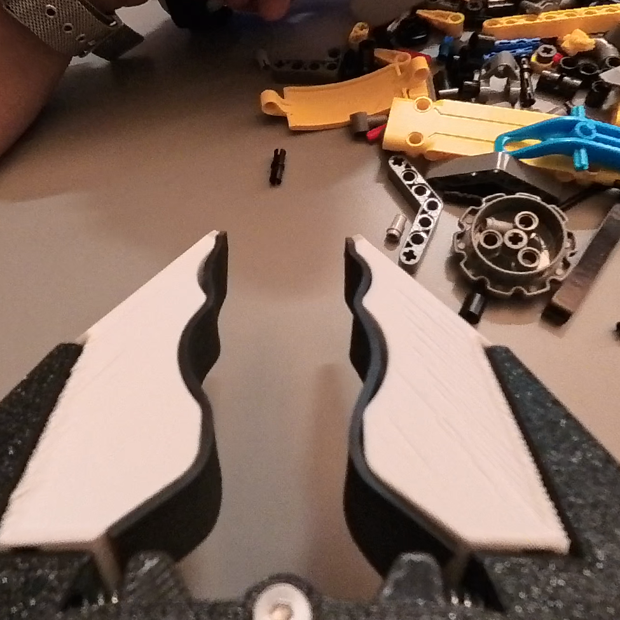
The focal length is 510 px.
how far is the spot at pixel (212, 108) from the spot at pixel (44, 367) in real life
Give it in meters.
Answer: Approx. 0.179 m.
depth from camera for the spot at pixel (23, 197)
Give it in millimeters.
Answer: Approx. 221 mm.
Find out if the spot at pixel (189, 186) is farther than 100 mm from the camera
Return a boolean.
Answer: True
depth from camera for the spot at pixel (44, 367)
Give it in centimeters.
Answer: Approx. 8.7 cm.
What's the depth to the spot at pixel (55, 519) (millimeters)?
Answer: Approx. 65 mm.
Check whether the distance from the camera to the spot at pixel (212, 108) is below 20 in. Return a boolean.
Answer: True
